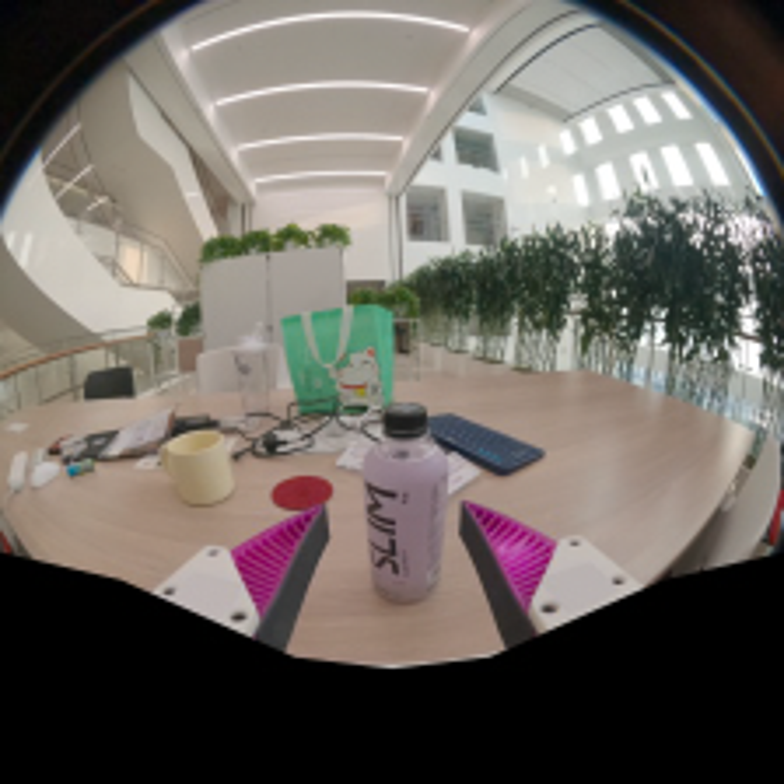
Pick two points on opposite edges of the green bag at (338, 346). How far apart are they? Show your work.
Physical size ≈ 23.0 cm
Edge pixels: (335, 311), (345, 405)
Size in pixels = √((345 - 335)² + (405 - 311)²) = 95 px
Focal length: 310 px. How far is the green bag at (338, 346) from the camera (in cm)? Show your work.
Depth = focal length × physical size / size in pixels = 310 × 23.0 / 95 = 75.1 cm
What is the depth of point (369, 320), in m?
0.714
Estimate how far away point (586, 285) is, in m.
2.256
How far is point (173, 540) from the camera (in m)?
0.263
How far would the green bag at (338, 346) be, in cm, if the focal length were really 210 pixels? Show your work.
Depth = focal length × physical size / size in pixels = 210 × 23.0 / 95 = 50.8 cm
